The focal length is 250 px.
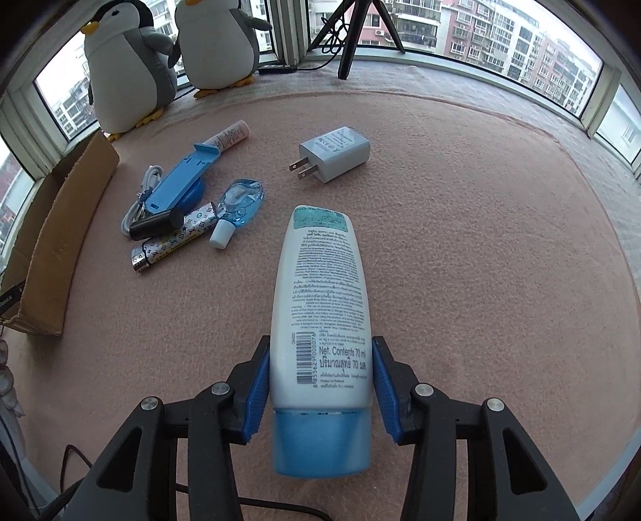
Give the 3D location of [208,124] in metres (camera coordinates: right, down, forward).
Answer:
(-0.141, -0.191, 0.240)

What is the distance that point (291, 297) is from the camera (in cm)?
10.3

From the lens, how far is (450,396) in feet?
0.38

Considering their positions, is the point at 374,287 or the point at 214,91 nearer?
the point at 374,287

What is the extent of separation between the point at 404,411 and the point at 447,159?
219mm

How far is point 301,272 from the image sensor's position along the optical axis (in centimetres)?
10.8

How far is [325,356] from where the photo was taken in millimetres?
91

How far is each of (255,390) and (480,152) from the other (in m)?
0.29

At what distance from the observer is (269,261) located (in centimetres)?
15.7

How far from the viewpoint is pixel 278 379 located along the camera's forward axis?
89mm

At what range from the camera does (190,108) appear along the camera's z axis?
27.8 centimetres

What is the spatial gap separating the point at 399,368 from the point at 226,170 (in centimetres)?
20.8

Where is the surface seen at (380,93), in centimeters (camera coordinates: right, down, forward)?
(7.7, -24.3, 25.1)

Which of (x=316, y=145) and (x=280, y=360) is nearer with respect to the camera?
(x=280, y=360)

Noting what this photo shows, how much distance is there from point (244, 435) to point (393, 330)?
0.10 metres

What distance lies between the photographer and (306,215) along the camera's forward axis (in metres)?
0.13

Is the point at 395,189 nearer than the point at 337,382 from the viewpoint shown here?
No
